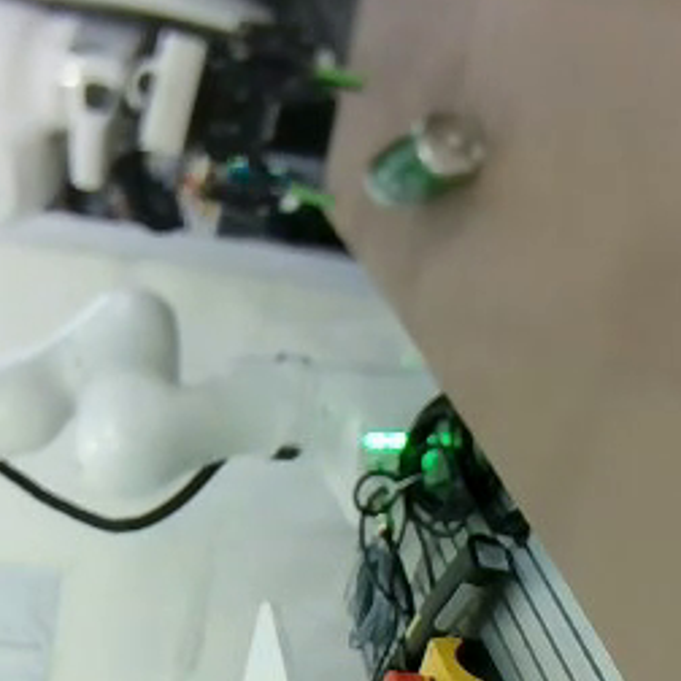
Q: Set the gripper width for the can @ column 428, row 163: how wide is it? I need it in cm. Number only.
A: 5.1
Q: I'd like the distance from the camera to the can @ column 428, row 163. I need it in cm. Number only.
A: 69.6
